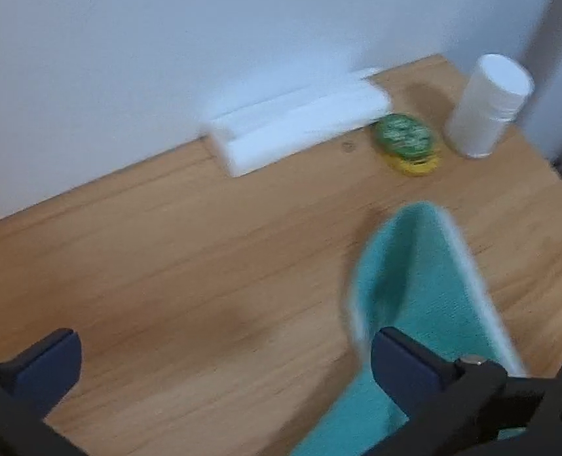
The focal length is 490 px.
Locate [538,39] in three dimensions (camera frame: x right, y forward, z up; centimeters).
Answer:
(31.8, 50.1, 22.0)

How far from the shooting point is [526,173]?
33.1cm

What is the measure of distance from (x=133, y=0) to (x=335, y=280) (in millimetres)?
181

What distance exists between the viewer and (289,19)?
0.917 feet

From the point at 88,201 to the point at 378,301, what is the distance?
0.179 metres

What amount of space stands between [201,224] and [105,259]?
59 mm

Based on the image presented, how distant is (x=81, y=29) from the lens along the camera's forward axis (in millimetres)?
206

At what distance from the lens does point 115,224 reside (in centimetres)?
27.1

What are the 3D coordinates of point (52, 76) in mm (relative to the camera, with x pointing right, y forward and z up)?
(-113, 216, 76)

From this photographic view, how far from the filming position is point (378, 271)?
0.275 m

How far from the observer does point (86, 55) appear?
219mm

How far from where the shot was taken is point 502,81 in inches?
11.78

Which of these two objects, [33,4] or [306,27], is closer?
[33,4]

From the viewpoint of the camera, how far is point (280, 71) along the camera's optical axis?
312 millimetres

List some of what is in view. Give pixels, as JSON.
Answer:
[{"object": "towel", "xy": [418, 283]}]

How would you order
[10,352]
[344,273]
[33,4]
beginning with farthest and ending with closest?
1. [344,273]
2. [10,352]
3. [33,4]

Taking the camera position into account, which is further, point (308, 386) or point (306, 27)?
point (306, 27)

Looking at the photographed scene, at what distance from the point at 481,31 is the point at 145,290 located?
38.7 centimetres
